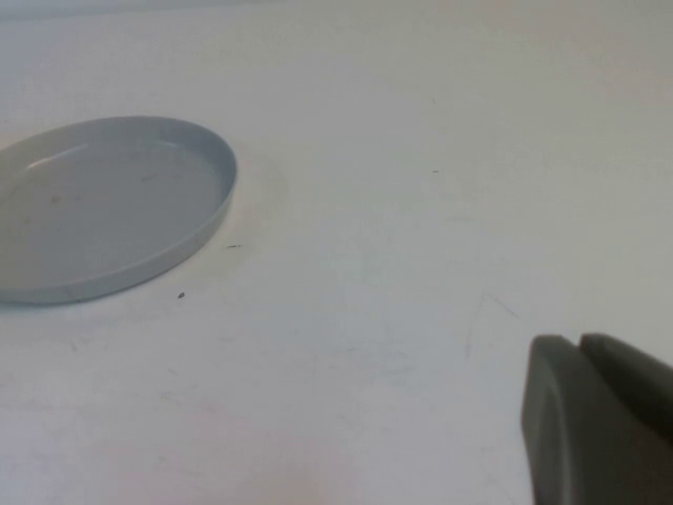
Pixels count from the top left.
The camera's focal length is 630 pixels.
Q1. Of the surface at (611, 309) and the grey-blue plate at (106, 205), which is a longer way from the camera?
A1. The grey-blue plate at (106, 205)

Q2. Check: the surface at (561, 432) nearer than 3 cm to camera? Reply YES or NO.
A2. NO

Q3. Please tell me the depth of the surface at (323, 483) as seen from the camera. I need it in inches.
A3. Approximately 9.7 in

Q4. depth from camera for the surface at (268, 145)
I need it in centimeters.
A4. Approximately 44.9 cm

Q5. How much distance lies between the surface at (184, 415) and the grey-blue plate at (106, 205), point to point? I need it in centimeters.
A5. Approximately 17.5 cm

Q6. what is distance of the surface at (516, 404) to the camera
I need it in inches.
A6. Approximately 10.7 in

